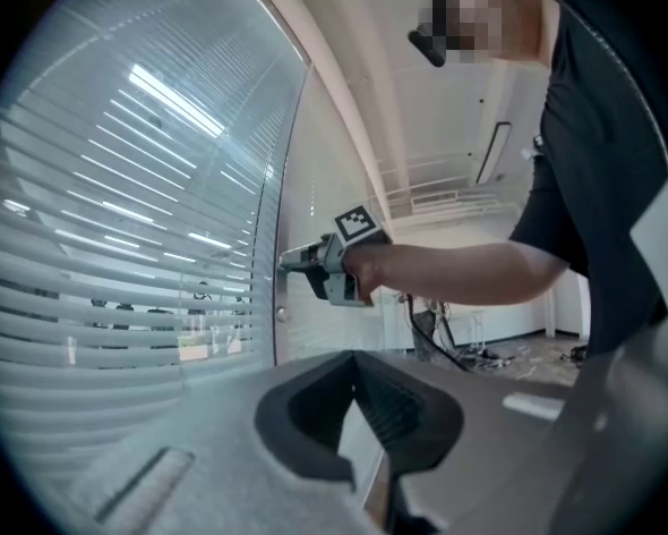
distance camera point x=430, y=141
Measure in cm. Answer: ~203 cm
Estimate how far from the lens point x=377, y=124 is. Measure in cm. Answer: ~193 cm
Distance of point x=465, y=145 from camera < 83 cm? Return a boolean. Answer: false
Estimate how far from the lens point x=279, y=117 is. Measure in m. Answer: ~0.41 m
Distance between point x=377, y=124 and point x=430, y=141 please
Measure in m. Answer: ~0.87 m
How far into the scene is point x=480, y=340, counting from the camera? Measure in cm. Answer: ~227 cm
